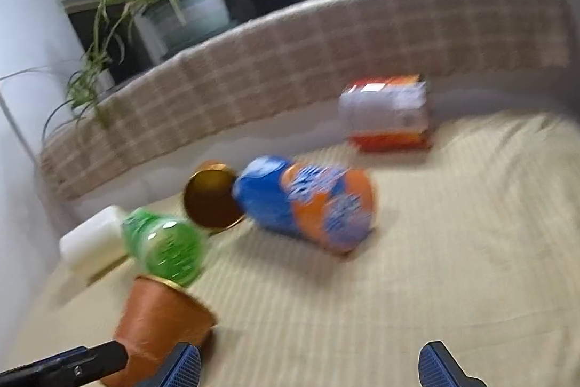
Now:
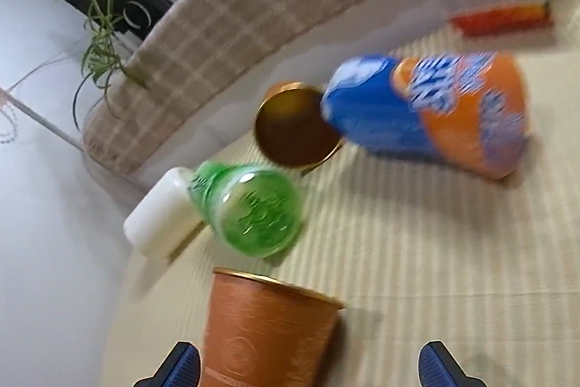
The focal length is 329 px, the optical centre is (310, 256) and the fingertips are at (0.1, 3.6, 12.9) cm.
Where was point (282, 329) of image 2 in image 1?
[175, 317]
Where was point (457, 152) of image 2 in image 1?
[310, 230]
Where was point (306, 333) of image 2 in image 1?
[189, 326]
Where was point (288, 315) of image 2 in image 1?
[181, 312]
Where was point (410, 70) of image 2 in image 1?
[294, 172]
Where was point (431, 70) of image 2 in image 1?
[307, 174]
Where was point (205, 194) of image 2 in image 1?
[136, 231]
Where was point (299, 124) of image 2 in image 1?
[217, 197]
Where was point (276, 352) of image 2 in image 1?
[167, 334]
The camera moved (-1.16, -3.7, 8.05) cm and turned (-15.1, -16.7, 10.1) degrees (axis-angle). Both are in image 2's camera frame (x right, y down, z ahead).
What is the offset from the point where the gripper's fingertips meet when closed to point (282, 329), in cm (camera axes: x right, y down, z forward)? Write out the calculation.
In image 1: (175, 317)
Lens distortion: too large to triangulate
Estimated depth ≈ 14.1 cm
Right of the camera = (x − centre x) × depth / focal length = (282 − 310) × 14.1 / 329 = -1.2 cm
Down from the camera = (y − centre y) × depth / focal length = (329 − 256) × 14.1 / 329 = 3.1 cm
From the fingertips = (right, down, depth) − fingertips = (-1.2, 3.1, 14.1) − (0.1, 3.6, 12.9) = (-1.3, -0.5, 1.2) cm
Between the fingers? maybe
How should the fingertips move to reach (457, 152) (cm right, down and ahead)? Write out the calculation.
In image 1: (310, 230)
Lens distortion: too large to triangulate
Estimated depth ≈ 14.5 cm
Right of the camera ≈ 7.2 cm
Down from the camera ≈ -5.1 cm
From the fingertips = (right, down, depth) − fingertips = (7.2, -5.1, 14.5) − (0.1, 3.6, 12.9) = (7.1, -8.7, 1.6) cm
Between the fingers? no
